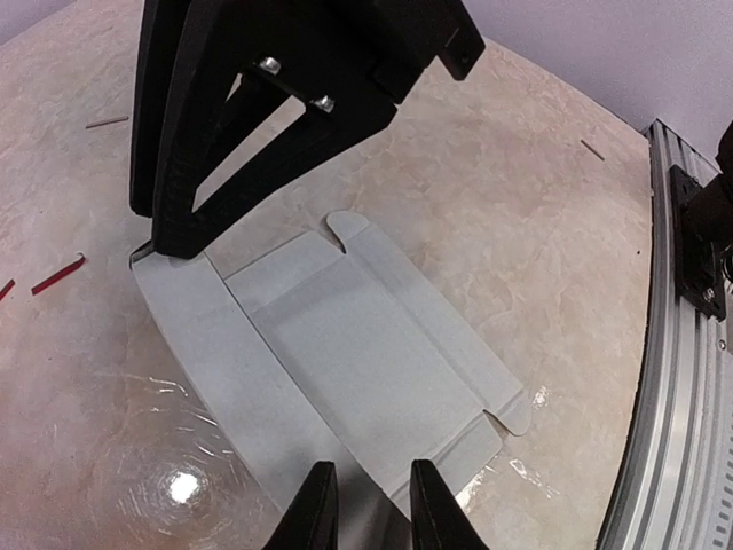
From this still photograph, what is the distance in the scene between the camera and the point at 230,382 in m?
0.107

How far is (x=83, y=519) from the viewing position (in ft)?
0.432

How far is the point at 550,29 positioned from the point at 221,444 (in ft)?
1.847

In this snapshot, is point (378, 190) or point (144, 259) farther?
point (378, 190)

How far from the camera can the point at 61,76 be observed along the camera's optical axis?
0.858ft

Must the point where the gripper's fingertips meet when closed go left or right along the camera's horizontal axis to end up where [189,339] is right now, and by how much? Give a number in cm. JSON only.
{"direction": "left", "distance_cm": 5.4}

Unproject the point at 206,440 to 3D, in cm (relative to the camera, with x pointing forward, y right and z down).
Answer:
(16.6, -7.4, 7.6)

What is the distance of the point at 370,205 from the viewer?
0.251 meters

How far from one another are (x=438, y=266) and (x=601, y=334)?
125 mm

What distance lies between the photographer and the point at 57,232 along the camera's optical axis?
0.646 feet

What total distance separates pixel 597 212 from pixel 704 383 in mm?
172

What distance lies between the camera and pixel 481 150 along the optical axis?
0.303 m

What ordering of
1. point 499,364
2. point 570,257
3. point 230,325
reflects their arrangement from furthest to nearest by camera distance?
point 570,257 → point 499,364 → point 230,325

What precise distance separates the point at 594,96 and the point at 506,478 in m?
0.515

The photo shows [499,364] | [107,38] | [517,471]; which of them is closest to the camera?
[517,471]

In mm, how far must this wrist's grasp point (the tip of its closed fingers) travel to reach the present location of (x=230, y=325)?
59

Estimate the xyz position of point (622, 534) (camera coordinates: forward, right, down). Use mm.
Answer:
(175, 154, 156)

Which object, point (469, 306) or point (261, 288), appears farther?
point (469, 306)

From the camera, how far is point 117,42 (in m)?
0.296

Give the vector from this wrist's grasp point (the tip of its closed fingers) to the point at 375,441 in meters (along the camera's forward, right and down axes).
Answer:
(0.089, 0.002, 0.029)

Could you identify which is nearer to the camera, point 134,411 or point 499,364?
point 134,411

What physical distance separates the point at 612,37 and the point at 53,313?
2.056 ft

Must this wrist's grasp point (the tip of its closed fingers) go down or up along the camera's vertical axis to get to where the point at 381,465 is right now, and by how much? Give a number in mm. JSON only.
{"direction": "down", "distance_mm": 39}

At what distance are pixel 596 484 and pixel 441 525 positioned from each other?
0.190m

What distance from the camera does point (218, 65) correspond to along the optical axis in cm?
7.4

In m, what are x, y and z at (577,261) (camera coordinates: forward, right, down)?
(0.267, 0.152, -0.010)

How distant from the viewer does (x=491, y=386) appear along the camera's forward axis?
0.683ft
